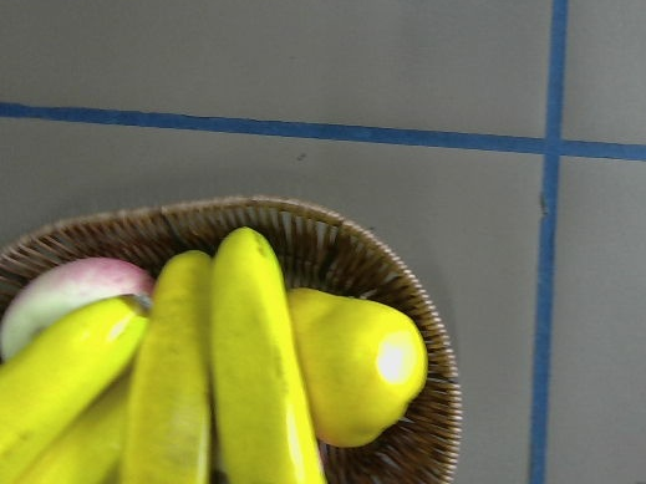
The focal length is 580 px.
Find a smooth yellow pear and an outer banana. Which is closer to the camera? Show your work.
Smooth yellow pear: pixel (361, 347), depth ~ 28.6 cm
Outer banana: pixel (266, 437), depth ~ 25.7 cm
Depths: 25.7 < 28.6
Closer to the camera: outer banana
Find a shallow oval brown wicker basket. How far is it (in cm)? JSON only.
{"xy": [327, 253], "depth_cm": 34.6}
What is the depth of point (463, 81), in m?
0.370
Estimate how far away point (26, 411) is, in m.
0.253
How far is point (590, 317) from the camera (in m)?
0.354
